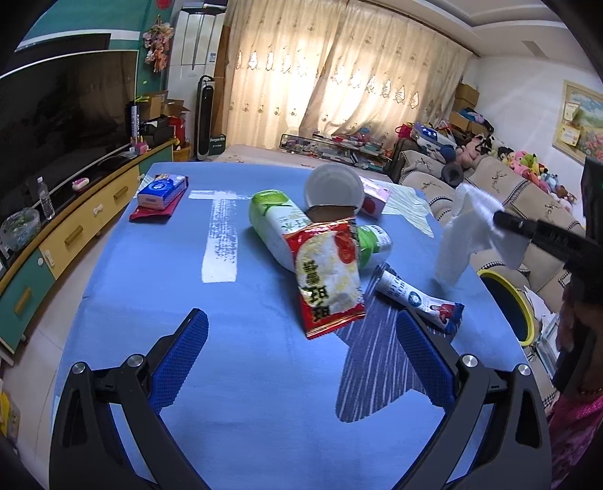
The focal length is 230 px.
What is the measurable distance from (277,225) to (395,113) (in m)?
2.979

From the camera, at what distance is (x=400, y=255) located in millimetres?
341

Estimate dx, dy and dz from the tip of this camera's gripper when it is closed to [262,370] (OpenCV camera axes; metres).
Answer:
(-0.031, 0.068, 0.044)

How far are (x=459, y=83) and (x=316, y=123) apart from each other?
2086 mm

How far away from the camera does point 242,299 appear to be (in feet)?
0.744

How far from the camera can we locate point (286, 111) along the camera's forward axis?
249.5cm

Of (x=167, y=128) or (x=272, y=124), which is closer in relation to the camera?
(x=167, y=128)

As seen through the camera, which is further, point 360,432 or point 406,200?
point 406,200

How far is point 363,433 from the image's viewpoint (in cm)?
14.0

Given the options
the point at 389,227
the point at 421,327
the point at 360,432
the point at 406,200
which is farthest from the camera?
the point at 406,200

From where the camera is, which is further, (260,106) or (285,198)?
(260,106)

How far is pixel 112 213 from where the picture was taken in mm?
1199

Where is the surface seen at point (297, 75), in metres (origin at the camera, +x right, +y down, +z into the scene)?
(-0.024, -2.047, 2.204)

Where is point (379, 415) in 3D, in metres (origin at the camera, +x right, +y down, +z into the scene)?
(0.070, 0.146, 0.154)

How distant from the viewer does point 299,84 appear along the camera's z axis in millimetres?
2283

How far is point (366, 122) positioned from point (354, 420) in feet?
9.948

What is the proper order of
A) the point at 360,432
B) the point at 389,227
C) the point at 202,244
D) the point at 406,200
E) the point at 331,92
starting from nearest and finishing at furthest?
the point at 360,432, the point at 202,244, the point at 389,227, the point at 406,200, the point at 331,92

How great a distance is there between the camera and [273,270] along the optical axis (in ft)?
0.874

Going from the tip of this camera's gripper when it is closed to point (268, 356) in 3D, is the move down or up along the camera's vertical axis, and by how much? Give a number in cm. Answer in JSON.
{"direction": "down", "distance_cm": 6.0}

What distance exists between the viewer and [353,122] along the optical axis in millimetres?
2537

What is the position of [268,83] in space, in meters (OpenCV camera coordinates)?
(-0.376, -1.974, 2.247)

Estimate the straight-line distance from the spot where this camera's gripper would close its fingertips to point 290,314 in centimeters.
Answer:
10.1

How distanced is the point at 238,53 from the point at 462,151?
9.222 ft

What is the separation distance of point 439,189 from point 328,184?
1686 millimetres

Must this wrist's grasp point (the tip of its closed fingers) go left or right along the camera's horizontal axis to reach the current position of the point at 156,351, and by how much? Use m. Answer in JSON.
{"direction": "left", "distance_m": 0.054}

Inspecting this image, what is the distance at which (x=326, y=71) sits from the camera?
7.053 ft

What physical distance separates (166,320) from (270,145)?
2.909 m
